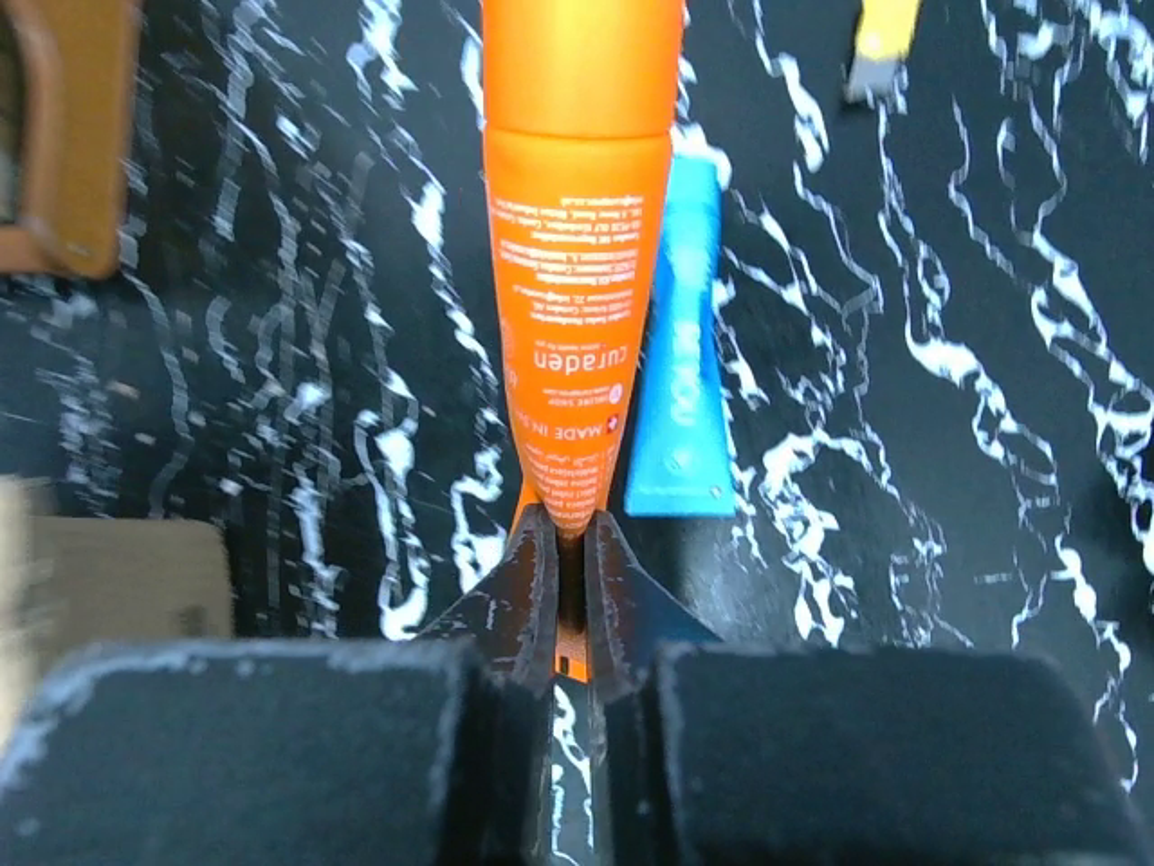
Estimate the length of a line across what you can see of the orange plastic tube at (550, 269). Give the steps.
True span: about 2.4 cm
Edges: (494, 269), (653, 269)
Span in the image = 653 - 494 = 159 px
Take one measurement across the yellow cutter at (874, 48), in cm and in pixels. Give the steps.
True span: about 2.3 cm
Edges: (856, 45), (907, 55)
Span in the image = sqrt((907 - 856)^2 + (55 - 45)^2) = 52 px
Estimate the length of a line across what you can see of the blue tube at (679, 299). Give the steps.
True span: about 14.9 cm
Edges: (679, 157), (679, 516)
Span in the image = 516 - 157 = 359 px
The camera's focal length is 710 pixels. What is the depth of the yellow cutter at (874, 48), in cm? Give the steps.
Depth = focal length * true span / span in the image = 710 * 2.3 / 52 = 31.4 cm
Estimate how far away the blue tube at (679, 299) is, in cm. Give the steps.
Depth = focal length * true span / span in the image = 710 * 14.9 / 359 = 29.5 cm
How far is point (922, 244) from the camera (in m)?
0.310
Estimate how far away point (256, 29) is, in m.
0.344
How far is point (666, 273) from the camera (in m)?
0.289
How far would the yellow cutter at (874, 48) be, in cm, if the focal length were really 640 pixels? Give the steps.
Depth = focal length * true span / span in the image = 640 * 2.3 / 52 = 28.3 cm
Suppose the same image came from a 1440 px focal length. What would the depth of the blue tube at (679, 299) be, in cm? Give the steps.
Depth = focal length * true span / span in the image = 1440 * 14.9 / 359 = 59.8 cm
